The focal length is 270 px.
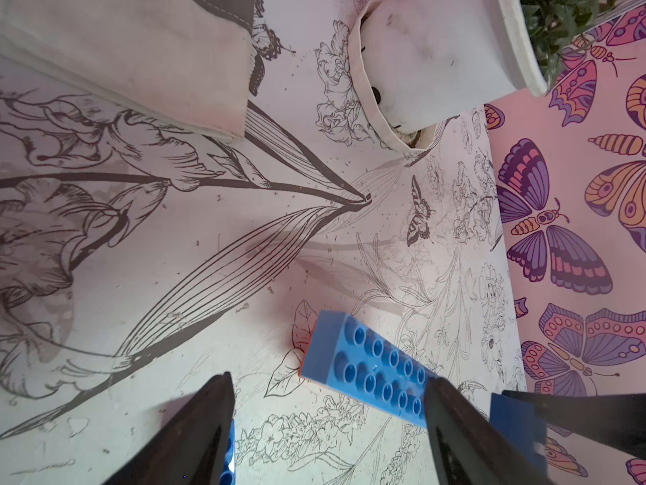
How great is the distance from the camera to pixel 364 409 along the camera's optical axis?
0.800 feet

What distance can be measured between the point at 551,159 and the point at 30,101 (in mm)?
760

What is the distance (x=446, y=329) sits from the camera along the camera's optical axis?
36.4cm

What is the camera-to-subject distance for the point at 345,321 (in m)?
0.131

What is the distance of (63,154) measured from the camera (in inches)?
5.16

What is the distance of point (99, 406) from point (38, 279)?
61mm

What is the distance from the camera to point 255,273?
7.44 inches

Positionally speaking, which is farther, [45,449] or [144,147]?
[144,147]

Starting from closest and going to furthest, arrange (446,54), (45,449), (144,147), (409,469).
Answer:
(45,449) → (144,147) → (446,54) → (409,469)

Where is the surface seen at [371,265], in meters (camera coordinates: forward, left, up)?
(0.273, -0.049, -0.021)

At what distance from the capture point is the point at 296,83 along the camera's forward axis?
0.233 meters

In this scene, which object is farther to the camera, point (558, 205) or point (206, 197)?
point (558, 205)

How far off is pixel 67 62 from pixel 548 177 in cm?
74.3

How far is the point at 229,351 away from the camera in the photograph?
0.562ft

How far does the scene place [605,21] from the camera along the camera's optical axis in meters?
0.485

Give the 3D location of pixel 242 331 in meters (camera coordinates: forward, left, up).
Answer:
(0.179, 0.052, -0.054)

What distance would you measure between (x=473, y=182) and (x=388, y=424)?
1.386 feet

